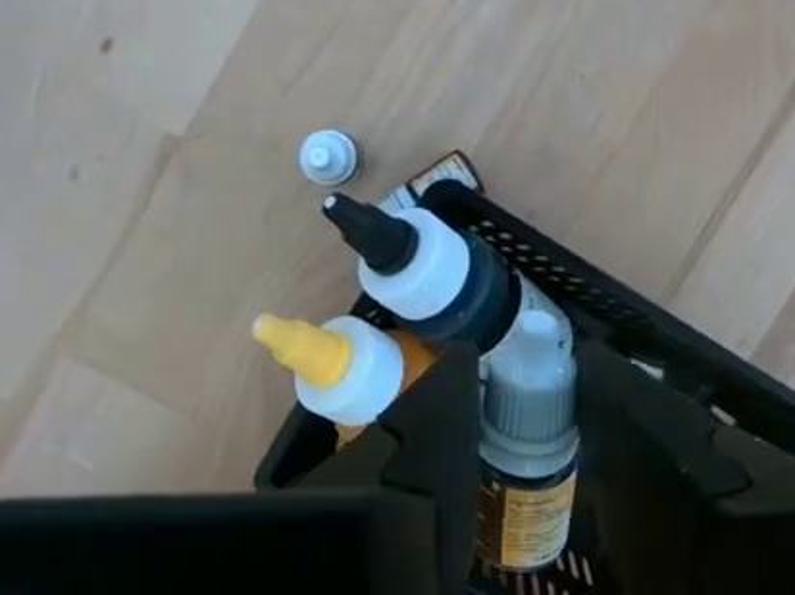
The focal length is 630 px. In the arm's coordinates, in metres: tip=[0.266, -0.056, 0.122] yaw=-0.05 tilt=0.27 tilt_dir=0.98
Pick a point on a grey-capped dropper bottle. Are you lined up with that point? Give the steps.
Grey-capped dropper bottle: at (524, 432)
Spot straight below the gripper: (525, 363)
Gap right in the image ≈ -0.004 m
Gap up in the image ≈ -0.005 m
Image right, in the arm's axes = (cos(yaw), sin(yaw)) = (cos(-0.05), sin(-0.05)) = (0.999, -0.050)
Image up, in the arm's axes = (-sin(yaw), cos(yaw)) = (0.050, 0.999)
Move = gap right × image right + gap up × image up = -0.004 × (0.999, -0.050) + (-0.005) × (0.050, 0.999) = (-0.004, -0.005) m
Goal = tip + move = (0.266, -0.056) + (-0.004, -0.005) = (0.262, -0.061) m
Distance to move = √((-0.004)² + (-0.005)²) = 0.006 m
Lined up (within 0.02 m)? 0.006 < 0.02, so yes
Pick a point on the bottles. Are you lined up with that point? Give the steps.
Bottles: at (395, 287)
Spot straight below the gripper: (525, 363)
Gap right in the image ≈ -0.021 m
Gap up in the image ≈ 0.007 m
Image right, in the arm's axes = (cos(yaw), sin(yaw)) = (cos(-0.05), sin(-0.05)) = (0.999, -0.050)
Image up, in the arm's axes = (-sin(yaw), cos(yaw)) = (0.050, 0.999)
Move = gap right × image right + gap up × image up = -0.021 × (0.999, -0.050) + 0.007 × (0.050, 0.999) = (-0.021, 0.008) m
Goal = tip + move = (0.266, -0.056) + (-0.021, 0.008) = (0.245, -0.048) m
Distance to move = √((-0.021)² + 0.008²) = 0.022 m
Lined up (within 0.02 m)? 0.022 ≥ 0.02, so no
